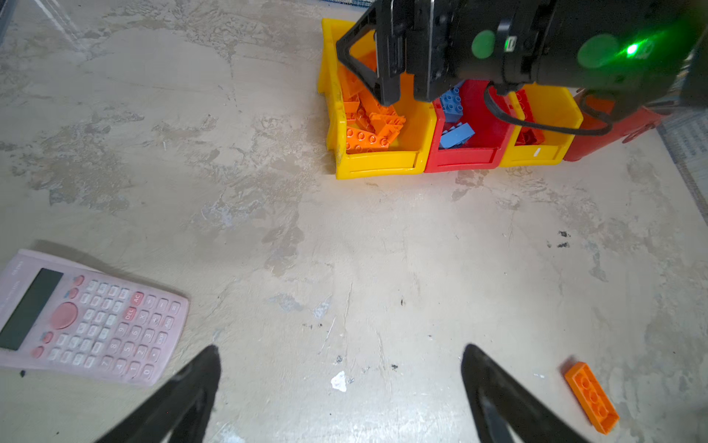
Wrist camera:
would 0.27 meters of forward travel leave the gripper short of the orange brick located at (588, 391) nope
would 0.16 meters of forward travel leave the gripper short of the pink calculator nope
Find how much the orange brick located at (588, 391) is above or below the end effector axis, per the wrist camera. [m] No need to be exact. down by 0.23 meters
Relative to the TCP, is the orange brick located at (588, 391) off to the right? yep
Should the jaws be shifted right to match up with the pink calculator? nope
